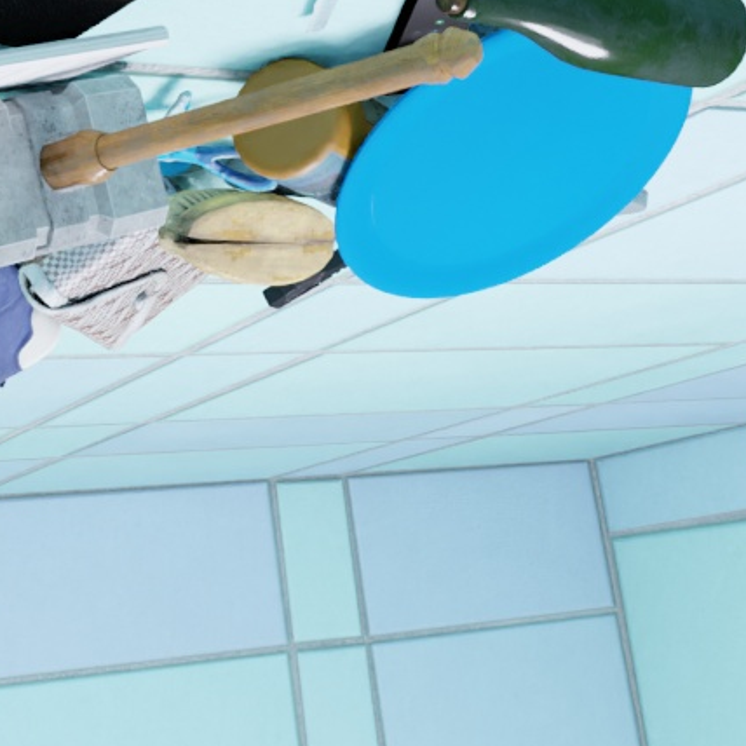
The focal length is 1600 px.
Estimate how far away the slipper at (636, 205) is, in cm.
104.1
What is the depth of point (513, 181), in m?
0.90
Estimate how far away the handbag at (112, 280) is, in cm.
111.8
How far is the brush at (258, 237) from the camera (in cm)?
103.6
